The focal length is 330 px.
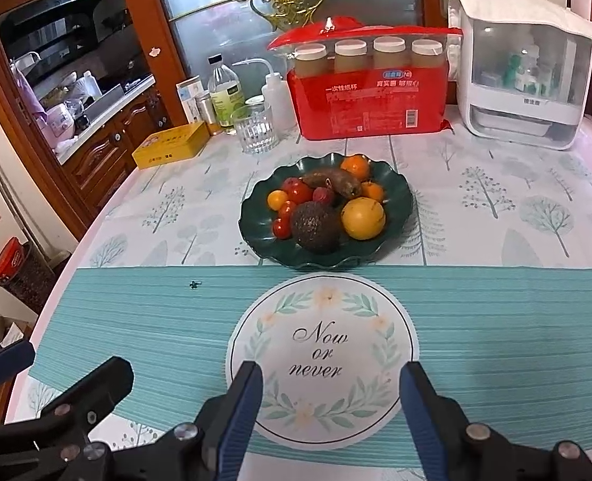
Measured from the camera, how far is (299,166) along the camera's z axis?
53.1 centimetres

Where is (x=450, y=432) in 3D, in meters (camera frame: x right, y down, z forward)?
(0.040, 0.050, 0.067)

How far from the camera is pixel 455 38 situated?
444 mm

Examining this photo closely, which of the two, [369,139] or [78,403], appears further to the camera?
[369,139]

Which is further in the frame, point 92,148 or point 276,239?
point 92,148

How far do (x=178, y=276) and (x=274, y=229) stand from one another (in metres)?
0.155

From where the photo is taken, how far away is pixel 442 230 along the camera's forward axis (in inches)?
15.71

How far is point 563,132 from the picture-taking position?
0.454 meters

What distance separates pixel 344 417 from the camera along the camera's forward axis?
265 millimetres

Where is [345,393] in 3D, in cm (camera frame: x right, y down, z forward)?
(4.6, 14.5, 28.2)

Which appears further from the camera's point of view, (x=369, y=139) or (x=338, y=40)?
(x=369, y=139)

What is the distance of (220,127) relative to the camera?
2.517 ft

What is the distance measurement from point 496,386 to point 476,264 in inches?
6.09

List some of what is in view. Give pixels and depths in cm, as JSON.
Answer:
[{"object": "avocado", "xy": [316, 226], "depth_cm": 37.7}, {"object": "white round plate", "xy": [322, 359], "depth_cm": 31.2}, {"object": "dark green scalloped plate", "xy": [255, 232], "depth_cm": 44.8}, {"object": "yellow-orange fruit", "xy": [363, 218], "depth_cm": 37.9}]

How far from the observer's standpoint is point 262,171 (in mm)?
592

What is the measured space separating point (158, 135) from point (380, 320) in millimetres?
722

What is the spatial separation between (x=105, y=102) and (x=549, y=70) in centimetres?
190.9

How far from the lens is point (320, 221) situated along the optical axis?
377 millimetres
